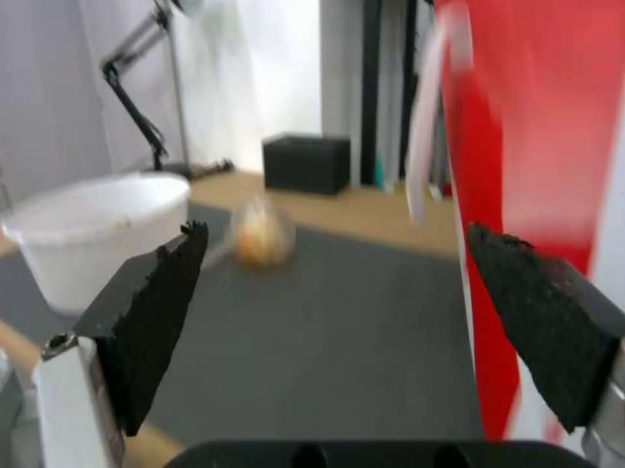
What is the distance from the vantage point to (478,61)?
18.9cm

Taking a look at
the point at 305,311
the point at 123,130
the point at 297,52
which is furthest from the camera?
the point at 123,130

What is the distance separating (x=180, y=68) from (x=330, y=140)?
589 mm

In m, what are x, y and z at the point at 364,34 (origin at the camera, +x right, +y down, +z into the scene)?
(0.138, -0.416, 0.874)

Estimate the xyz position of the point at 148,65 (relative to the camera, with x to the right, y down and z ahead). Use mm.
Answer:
(-556, -427, 1056)

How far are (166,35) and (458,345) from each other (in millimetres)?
1064

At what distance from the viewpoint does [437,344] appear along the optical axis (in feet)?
1.247

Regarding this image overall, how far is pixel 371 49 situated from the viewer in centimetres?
88.1

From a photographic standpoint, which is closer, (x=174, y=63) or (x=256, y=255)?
(x=256, y=255)

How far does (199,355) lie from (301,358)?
0.126 m

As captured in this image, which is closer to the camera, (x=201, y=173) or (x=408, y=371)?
(x=408, y=371)

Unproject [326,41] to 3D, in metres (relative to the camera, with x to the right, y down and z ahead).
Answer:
(0.032, -0.386, 0.840)

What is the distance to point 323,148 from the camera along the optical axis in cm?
75.4

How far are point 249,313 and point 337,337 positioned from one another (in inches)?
5.17

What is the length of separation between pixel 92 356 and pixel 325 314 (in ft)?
1.254

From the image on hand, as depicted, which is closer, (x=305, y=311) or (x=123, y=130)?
(x=305, y=311)

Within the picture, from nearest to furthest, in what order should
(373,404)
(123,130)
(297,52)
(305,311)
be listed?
(373,404) < (305,311) < (297,52) < (123,130)

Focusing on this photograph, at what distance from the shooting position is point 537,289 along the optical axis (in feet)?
0.295

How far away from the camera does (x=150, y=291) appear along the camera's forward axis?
9.0 centimetres

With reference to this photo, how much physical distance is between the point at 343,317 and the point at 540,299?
355 millimetres

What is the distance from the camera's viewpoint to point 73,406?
0.203 feet

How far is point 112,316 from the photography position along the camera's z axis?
79 mm

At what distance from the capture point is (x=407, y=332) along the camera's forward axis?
1.320 feet
